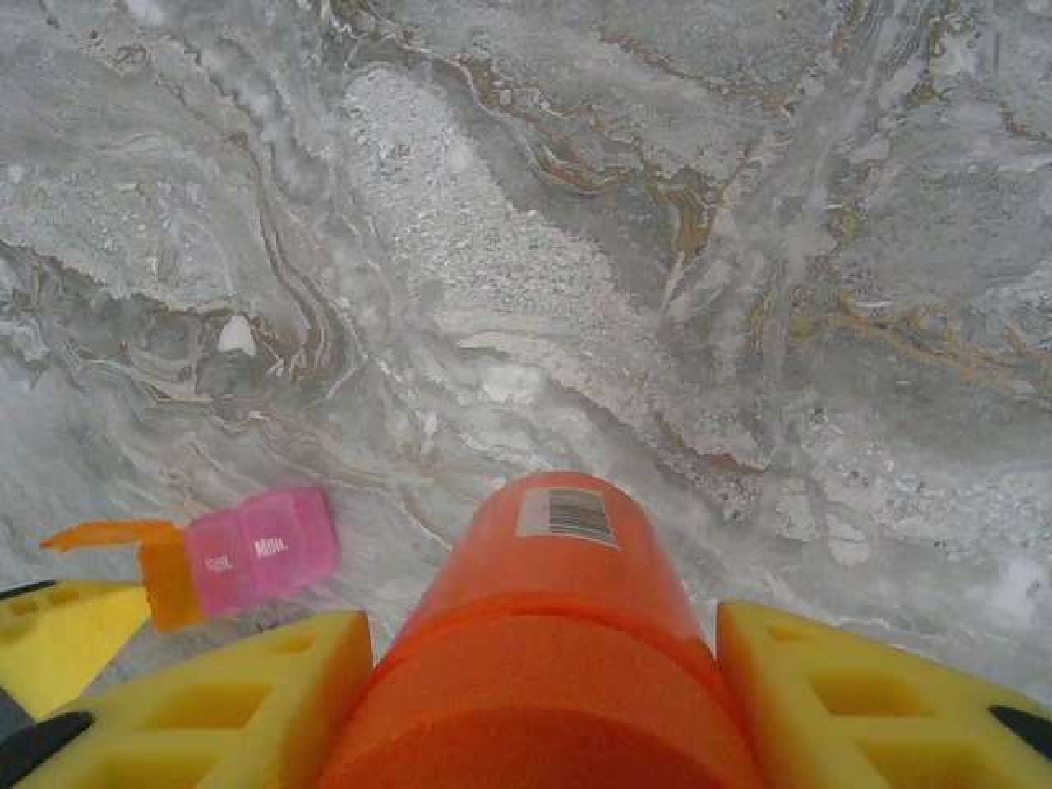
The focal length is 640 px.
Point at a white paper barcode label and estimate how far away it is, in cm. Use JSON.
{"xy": [553, 510], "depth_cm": 11.2}
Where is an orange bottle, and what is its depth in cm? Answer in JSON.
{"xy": [549, 664], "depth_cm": 6.4}
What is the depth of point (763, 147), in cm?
21.7
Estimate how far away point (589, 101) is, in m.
0.24
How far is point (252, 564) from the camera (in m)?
0.25
